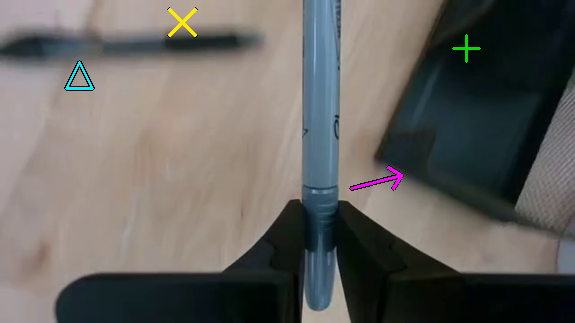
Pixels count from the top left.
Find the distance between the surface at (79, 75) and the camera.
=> 157 millimetres
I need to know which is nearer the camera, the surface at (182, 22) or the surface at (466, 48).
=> the surface at (182, 22)
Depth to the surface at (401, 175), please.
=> 190 millimetres
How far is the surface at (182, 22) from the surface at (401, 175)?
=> 163 millimetres
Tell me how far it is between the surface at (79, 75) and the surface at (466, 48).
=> 239 millimetres
